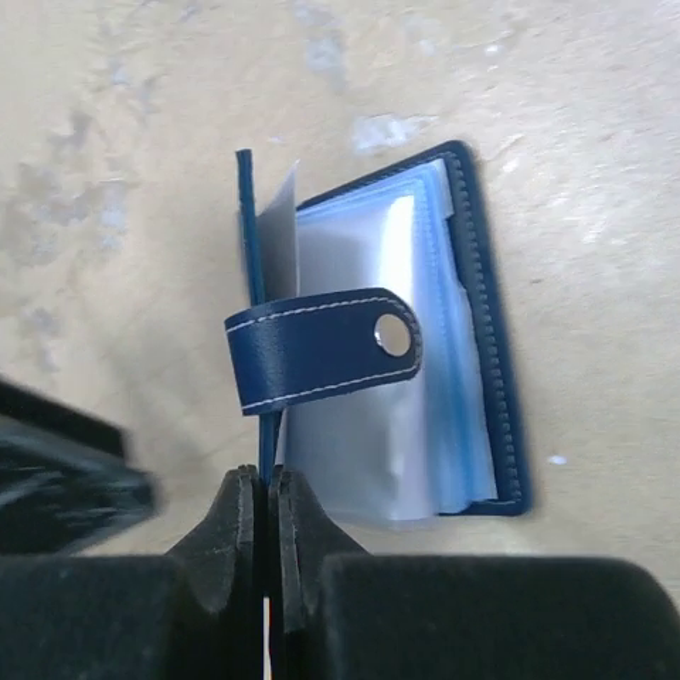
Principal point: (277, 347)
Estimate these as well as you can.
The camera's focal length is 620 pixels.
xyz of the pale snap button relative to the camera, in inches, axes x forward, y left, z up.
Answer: (5.5, -1.0, 0.1)
